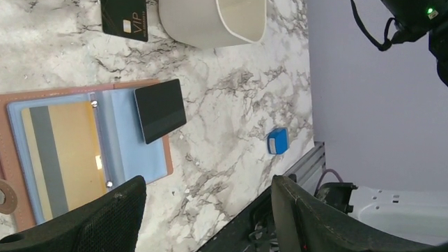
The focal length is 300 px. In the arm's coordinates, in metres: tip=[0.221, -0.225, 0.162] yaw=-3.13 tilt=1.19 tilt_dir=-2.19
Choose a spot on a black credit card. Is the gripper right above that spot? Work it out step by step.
Black credit card: at (118, 5)
Going straight down, the gripper lands at: (56, 165)
Gap right in the picture ≈ 0.062 m
Gap up in the picture ≈ 0.143 m
Picture right, in the arm's axes = (cos(yaw), sin(yaw)) = (cos(-3.13), sin(-3.13)) = (-1.000, -0.012)
Picture up, in the arm's axes = (-sin(yaw), cos(yaw)) = (0.012, -1.000)
Move = gap right × picture right + gap up × picture up = 0.062 × (-1.000, -0.012) + 0.143 × (0.012, -1.000) = (-0.060, -0.144) m
Goal = tip + move = (0.221, -0.225) + (-0.060, -0.144) = (0.161, -0.369) m
Distance to move = √((-0.060)² + (-0.144)²) = 0.156 m
Lined up (within 0.02 m)? 0.156 ≥ 0.02, so no
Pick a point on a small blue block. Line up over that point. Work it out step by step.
Small blue block: at (278, 144)
Going straight down, the gripper lands at: (56, 165)
Gap right in the picture ≈ 0.399 m
Gap up in the picture ≈ 0.008 m
Picture right, in the arm's axes = (cos(yaw), sin(yaw)) = (cos(-3.13), sin(-3.13)) = (-1.000, -0.012)
Picture up, in the arm's axes = (-sin(yaw), cos(yaw)) = (0.012, -1.000)
Move = gap right × picture right + gap up × picture up = 0.399 × (-1.000, -0.012) + 0.008 × (0.012, -1.000) = (-0.399, -0.013) m
Goal = tip + move = (0.221, -0.225) + (-0.399, -0.013) = (-0.178, -0.238) m
Distance to move = √((-0.399)² + (-0.013)²) = 0.399 m
Lined up before the move (within 0.02 m)? 0.399 ≥ 0.02, so no
